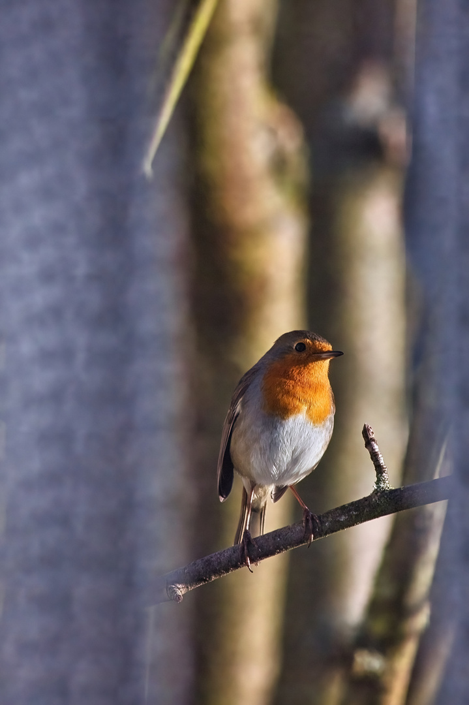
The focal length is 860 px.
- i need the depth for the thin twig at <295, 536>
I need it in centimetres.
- The camera sees the thin twig at <295, 536> at a depth of 41 cm.
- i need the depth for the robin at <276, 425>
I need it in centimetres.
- The camera sees the robin at <276, 425> at a depth of 46 cm.
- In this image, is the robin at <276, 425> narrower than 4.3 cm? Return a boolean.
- false
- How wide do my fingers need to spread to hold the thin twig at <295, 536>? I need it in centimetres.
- A gripper closing on the thin twig at <295, 536> needs an opening of about 1 cm.
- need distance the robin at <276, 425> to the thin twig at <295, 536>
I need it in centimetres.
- The real-world distance between the robin at <276, 425> and the thin twig at <295, 536> is approximately 7 cm.
